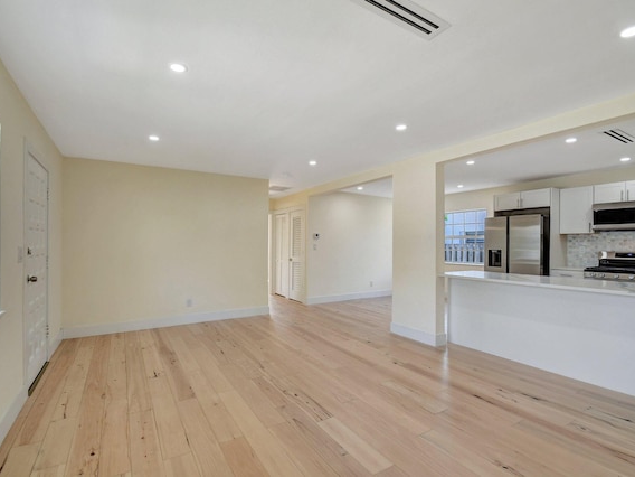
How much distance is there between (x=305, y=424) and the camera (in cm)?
226

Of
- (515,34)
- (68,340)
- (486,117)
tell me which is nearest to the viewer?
(515,34)

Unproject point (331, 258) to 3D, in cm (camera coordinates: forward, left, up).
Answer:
(703, -31, -45)

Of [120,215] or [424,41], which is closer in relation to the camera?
[424,41]

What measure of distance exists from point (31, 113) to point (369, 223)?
6.33m

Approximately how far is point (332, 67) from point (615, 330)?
3.46 metres

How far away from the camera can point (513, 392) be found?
285cm

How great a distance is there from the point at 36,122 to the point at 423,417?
4.39 m

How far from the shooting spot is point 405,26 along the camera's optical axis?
67.8 inches

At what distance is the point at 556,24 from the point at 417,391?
9.21 ft

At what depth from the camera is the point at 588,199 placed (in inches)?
203

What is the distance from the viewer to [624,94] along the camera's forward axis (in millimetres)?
2531

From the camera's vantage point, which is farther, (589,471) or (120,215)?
(120,215)

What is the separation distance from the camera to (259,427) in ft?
7.29

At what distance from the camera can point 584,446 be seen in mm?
2111

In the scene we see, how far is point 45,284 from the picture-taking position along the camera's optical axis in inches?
131

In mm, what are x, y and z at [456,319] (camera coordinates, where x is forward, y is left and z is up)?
(4235, -1883, -1100)

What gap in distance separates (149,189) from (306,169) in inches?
99.5

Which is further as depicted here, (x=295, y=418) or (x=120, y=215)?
(x=120, y=215)

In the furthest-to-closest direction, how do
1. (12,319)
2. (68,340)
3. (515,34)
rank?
1. (68,340)
2. (12,319)
3. (515,34)

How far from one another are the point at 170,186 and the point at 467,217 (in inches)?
254

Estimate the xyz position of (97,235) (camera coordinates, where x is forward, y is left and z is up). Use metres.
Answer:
(4.36, 3.23, 0.04)

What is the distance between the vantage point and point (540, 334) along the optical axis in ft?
11.3
